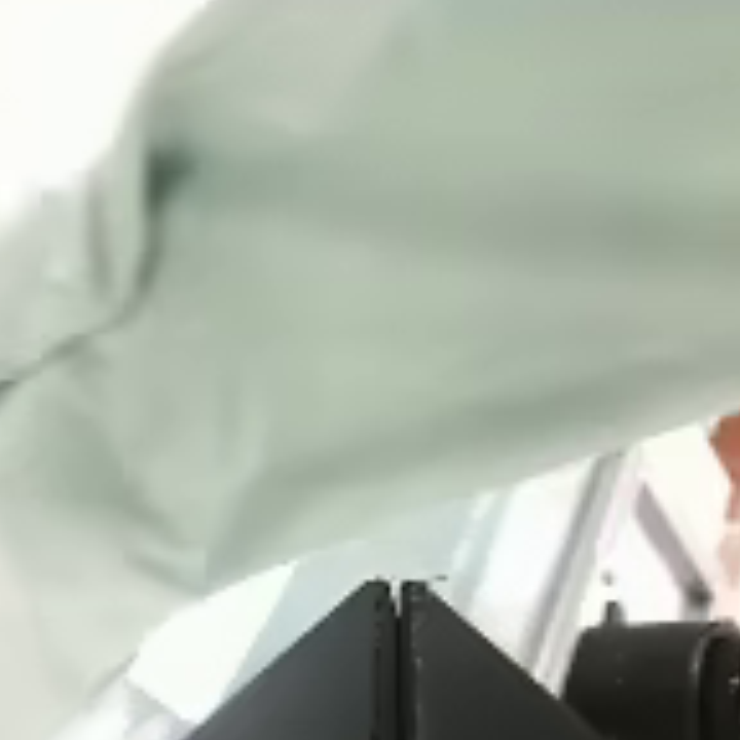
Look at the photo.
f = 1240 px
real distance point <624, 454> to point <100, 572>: 0.377 metres
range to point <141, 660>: 0.417 metres
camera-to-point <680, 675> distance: 0.556 metres
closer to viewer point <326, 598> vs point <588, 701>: point <326, 598>
